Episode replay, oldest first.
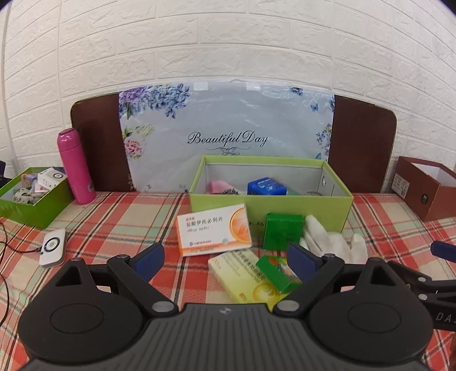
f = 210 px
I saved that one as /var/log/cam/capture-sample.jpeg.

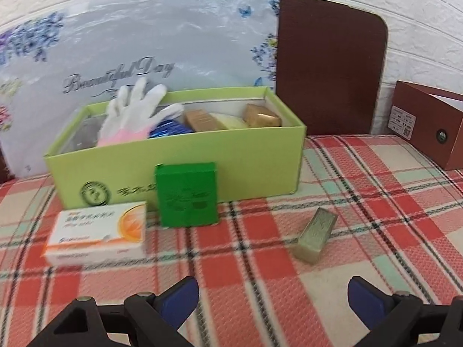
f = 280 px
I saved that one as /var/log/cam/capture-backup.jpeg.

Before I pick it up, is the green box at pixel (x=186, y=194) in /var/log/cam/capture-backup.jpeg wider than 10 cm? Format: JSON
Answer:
{"estimate": false}
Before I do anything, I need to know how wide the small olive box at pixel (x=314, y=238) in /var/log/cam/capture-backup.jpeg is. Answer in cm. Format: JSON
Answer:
{"estimate_cm": 2.4}
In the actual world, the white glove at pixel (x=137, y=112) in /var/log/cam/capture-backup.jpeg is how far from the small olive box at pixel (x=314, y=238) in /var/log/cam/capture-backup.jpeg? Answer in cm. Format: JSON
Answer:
{"estimate_cm": 25.1}
